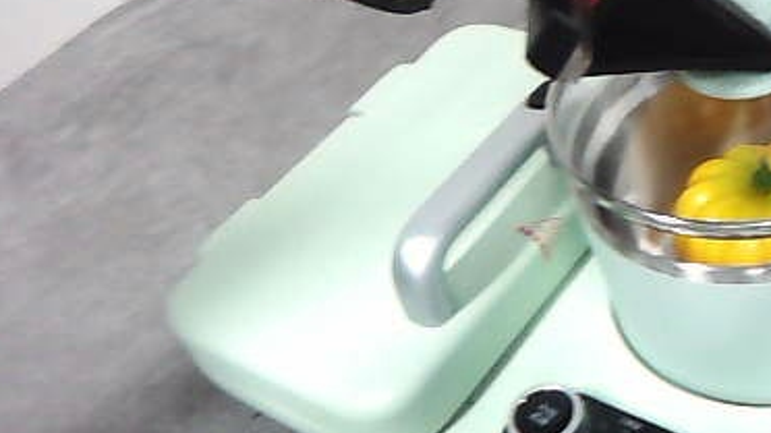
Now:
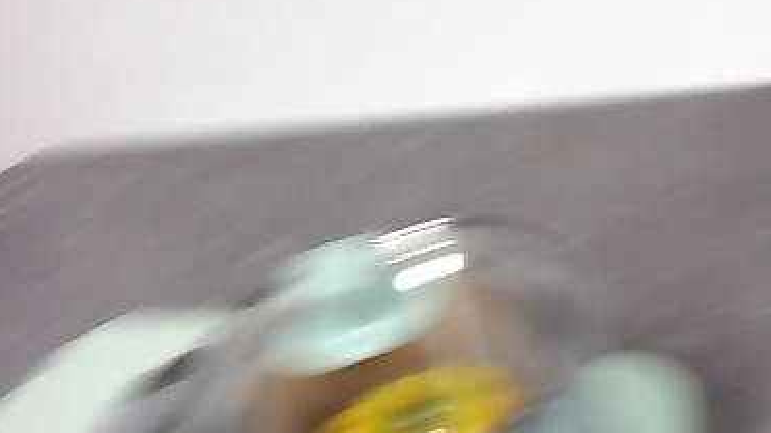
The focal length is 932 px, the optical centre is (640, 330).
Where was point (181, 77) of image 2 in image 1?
out of view
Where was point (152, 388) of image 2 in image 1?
[538, 105]
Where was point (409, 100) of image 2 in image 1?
out of view
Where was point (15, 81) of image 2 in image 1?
out of view
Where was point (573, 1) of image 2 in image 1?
out of view
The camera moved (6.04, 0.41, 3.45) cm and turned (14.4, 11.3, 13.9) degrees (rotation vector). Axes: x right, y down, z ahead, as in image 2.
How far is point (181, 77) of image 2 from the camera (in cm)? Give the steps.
Same point in image 1: out of view, so can't triangulate
Estimated depth ≈ 87.8 cm
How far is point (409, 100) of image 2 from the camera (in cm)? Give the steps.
Same point in image 1: out of view, so can't triangulate
Estimated depth ≈ 83.6 cm
